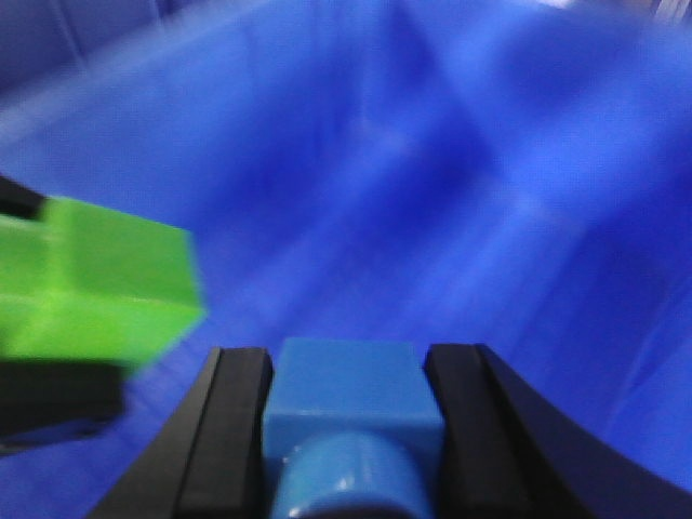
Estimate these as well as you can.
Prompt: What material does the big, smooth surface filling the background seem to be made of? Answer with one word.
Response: Plastic

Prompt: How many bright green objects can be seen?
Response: Just one

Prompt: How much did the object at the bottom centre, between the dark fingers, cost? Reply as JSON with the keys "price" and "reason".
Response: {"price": null, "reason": "The photo can't show what the object cost."}

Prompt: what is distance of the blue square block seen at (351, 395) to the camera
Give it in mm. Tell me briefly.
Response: It's 89 millimetres away.

